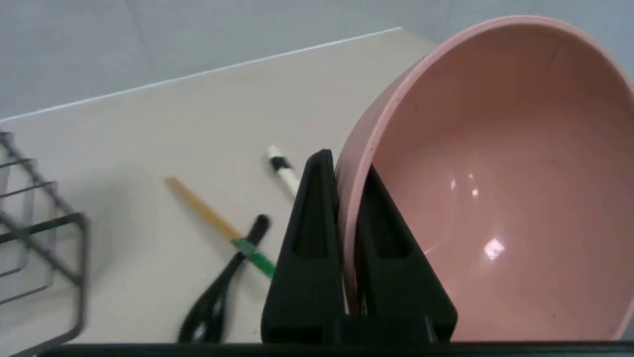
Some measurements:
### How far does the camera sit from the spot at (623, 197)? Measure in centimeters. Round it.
~14 cm

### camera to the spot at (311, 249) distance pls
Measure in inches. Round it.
~3 in

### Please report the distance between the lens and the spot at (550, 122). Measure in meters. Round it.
~0.15 m

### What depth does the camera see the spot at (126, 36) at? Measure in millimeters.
~561 mm

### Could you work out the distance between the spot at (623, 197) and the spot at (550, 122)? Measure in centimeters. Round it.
~4 cm

